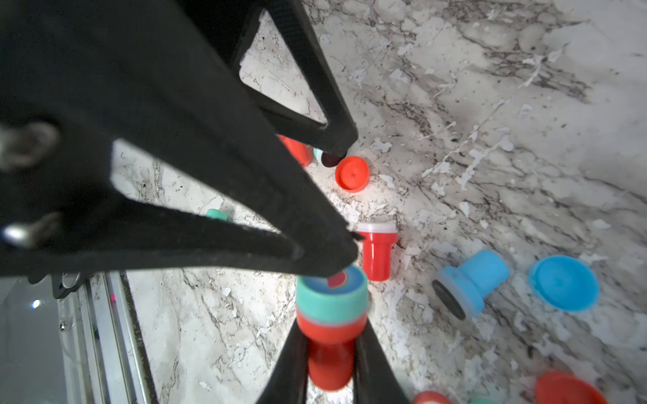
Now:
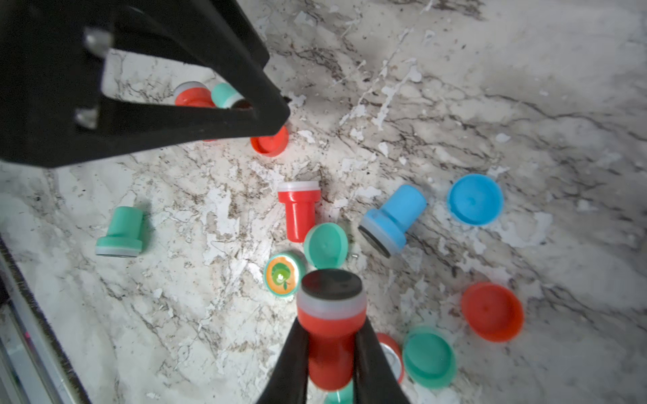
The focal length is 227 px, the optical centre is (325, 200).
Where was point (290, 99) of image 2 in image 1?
[376, 144]
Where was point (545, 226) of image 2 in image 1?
[646, 331]
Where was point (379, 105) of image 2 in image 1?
[465, 166]
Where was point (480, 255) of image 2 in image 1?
[563, 342]
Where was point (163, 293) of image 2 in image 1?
[231, 293]
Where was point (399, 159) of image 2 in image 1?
[481, 221]
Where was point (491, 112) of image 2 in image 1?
[590, 196]
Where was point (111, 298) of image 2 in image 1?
[186, 285]
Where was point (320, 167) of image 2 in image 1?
[397, 212]
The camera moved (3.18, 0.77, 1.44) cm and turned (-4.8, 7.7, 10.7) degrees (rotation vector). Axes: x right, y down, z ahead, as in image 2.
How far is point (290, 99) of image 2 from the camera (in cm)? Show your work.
In image 1: (376, 144)
Lens distortion: small
With the camera's turn undone = (376, 144) rotated by (4.8, -7.7, -10.7) degrees = (333, 119)
Disparity in x = 333 − 290 = 43 px
Pixels from centre = 333 − 325 = 8 px
Depth = (focal length × move right − pixels from centre × move ahead) ÷ disparity = (227 × 3.18 − 8 × 1.44) ÷ 43 = (721.86 − 11.52) ÷ 43 = 710.34 ÷ 43 = 16.5 cm
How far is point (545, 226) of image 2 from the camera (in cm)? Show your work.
In image 1: (646, 331)
Lens distortion: small, but non-square pixels can throw off triangulation
Depth ≈ 12.0 cm
